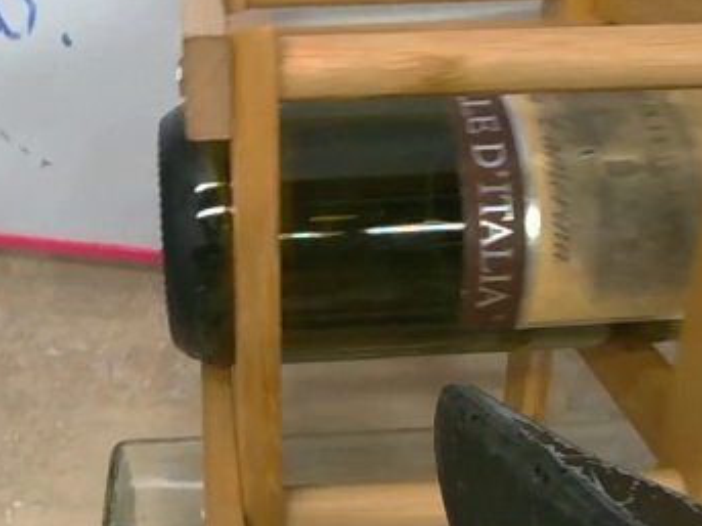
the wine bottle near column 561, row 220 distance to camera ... 21 cm
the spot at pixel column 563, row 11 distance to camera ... 27 cm
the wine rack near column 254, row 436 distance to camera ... 19 cm
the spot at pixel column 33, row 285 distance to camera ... 38 cm
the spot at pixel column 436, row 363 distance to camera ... 39 cm
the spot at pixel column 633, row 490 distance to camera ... 10 cm
